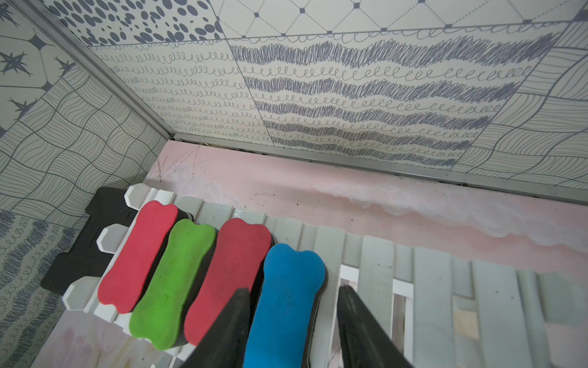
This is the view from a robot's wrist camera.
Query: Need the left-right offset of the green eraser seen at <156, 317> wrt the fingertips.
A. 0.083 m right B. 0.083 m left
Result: B. 0.083 m left
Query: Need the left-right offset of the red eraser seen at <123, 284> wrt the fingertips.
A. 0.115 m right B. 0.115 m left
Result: B. 0.115 m left
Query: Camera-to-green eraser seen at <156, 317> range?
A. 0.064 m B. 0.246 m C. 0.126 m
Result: C. 0.126 m
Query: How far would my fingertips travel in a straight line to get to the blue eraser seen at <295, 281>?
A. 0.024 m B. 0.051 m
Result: A. 0.024 m
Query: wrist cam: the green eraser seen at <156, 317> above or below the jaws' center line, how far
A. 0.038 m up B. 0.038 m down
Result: B. 0.038 m down
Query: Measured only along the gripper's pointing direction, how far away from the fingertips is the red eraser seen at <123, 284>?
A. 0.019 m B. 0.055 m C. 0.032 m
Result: C. 0.032 m
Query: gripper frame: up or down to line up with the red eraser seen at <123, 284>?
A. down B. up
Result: A. down
